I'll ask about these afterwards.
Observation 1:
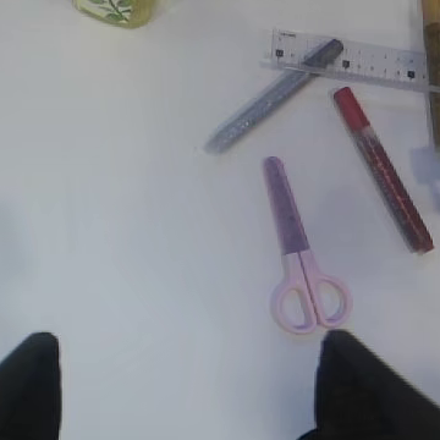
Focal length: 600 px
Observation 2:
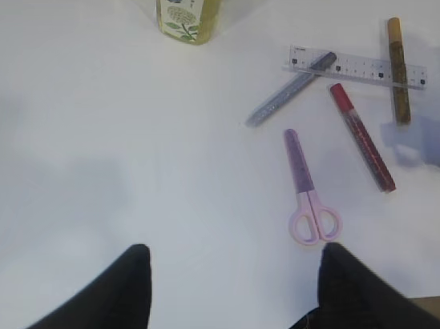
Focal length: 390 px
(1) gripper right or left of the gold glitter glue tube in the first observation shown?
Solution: Left
